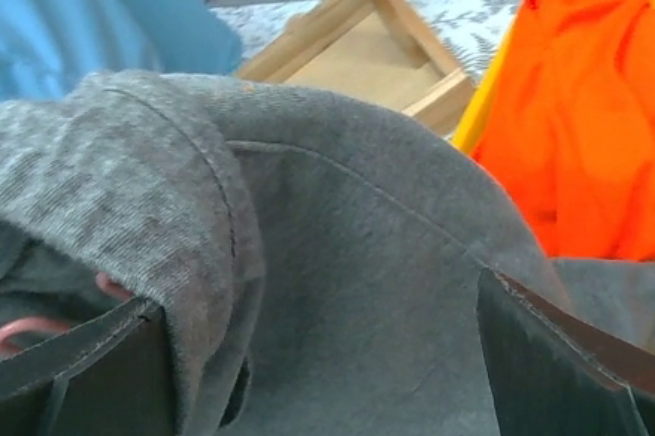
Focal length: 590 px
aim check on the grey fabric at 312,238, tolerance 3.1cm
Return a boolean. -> True
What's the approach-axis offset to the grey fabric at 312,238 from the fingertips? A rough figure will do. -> 1in more.
